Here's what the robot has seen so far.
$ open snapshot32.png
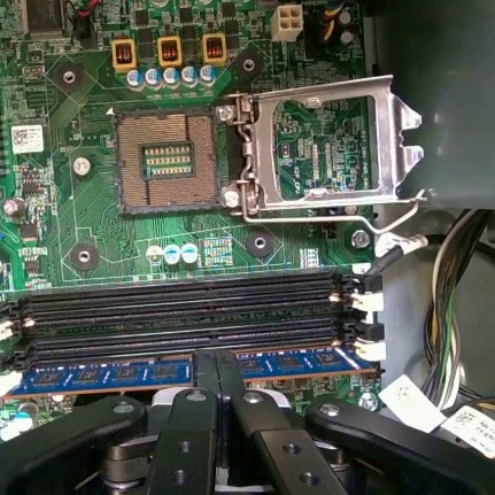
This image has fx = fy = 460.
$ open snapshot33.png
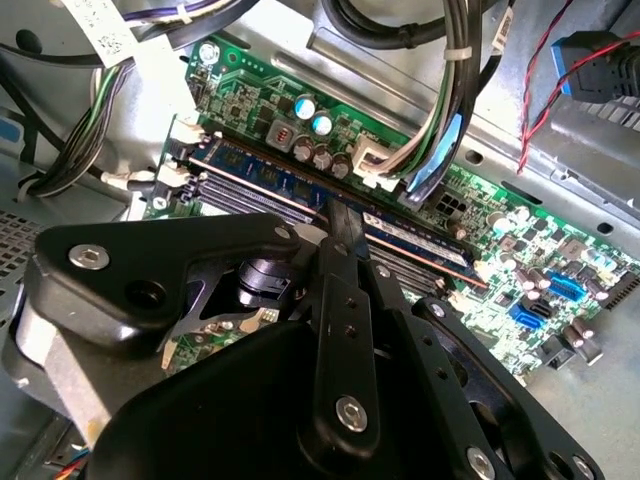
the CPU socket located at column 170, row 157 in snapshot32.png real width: 4.1 centimetres
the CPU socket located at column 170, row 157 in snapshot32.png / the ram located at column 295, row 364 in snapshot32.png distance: 9.7 centimetres
